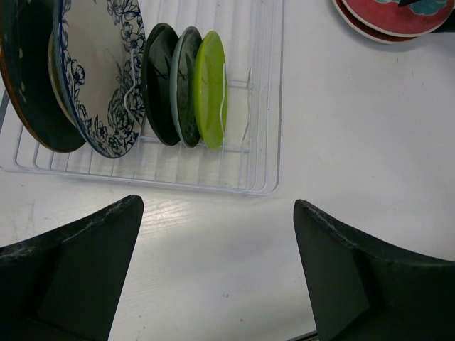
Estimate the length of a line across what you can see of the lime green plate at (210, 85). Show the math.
Physical span ≈ 13.8 cm
Opposite edges: (210, 31), (210, 148)
Apparent span = 148 − 31 = 117 px
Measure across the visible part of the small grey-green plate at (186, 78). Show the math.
Physical span ≈ 13.0 cm
Opposite edges: (184, 144), (186, 28)
Apparent span = √((186 − 184)² + (144 − 28)²) = 116 px
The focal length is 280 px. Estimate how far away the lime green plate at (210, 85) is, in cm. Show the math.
Depth = focal length × physical span / apparent span = 280 × 13.8 / 117 = 33.0 cm
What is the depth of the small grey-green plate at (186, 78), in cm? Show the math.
Depth = focal length × physical span / apparent span = 280 × 13.0 / 116 = 31.4 cm
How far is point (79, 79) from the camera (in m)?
0.263
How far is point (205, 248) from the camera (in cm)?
40.4
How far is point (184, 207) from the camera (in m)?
0.410
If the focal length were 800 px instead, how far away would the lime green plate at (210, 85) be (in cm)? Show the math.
Depth = focal length × physical span / apparent span = 800 × 13.8 / 117 = 94.4 cm
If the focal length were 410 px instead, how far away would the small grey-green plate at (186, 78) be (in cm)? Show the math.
Depth = focal length × physical span / apparent span = 410 × 13.0 / 116 = 45.9 cm
